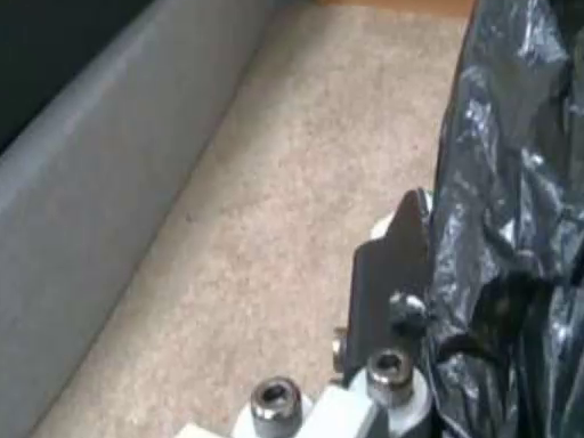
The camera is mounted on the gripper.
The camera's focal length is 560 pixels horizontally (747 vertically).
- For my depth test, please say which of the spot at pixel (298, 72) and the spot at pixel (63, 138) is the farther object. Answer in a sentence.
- Comparing the spot at pixel (63, 138) and the spot at pixel (298, 72), the more distant object is the spot at pixel (298, 72).
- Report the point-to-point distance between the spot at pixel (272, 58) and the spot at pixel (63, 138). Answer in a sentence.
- The actual distance between the spot at pixel (272, 58) and the spot at pixel (63, 138) is close to 40.8 centimetres.
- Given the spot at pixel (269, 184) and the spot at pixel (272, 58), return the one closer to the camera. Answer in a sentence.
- Between the spot at pixel (272, 58) and the spot at pixel (269, 184), the nearer to the camera turns out to be the spot at pixel (269, 184).
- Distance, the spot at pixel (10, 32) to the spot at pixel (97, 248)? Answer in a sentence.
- Going straight from the spot at pixel (10, 32) to the spot at pixel (97, 248) covers 18.7 centimetres.
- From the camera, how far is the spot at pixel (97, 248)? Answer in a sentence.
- The camera sees the spot at pixel (97, 248) at a depth of 66.1 centimetres.
